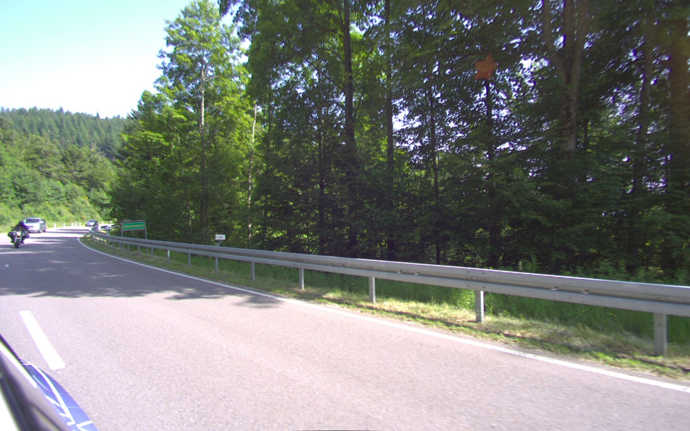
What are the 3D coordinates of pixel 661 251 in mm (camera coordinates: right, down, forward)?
(8040, 895, 8964)

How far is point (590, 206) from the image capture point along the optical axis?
9190 millimetres

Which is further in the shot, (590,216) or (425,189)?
(425,189)

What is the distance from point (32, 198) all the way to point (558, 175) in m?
92.5

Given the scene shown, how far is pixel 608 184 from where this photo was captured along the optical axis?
7.75m

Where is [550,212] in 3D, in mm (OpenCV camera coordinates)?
(5164, -48, 8799)

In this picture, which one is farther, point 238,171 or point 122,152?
point 122,152

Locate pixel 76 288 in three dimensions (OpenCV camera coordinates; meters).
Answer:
(-6.04, 1.65, 8.21)

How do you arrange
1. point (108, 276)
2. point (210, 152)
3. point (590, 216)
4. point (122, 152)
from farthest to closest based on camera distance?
point (122, 152) → point (210, 152) → point (108, 276) → point (590, 216)

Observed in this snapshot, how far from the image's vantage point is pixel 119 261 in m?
14.6

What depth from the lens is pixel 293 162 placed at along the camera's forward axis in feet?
51.7

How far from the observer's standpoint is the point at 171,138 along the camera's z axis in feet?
88.1

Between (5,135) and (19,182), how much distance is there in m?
17.9

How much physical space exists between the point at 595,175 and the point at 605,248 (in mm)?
1874

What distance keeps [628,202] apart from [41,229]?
193 feet

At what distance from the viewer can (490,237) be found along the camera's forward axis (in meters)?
10.0

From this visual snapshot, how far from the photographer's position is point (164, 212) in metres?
23.9

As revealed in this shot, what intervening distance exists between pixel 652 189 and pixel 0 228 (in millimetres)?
71395

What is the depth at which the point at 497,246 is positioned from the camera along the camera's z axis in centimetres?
920

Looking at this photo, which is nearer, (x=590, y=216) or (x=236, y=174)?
(x=590, y=216)

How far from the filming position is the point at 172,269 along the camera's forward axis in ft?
37.6

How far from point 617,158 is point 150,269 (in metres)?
13.4

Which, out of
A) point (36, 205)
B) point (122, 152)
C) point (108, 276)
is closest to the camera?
point (108, 276)
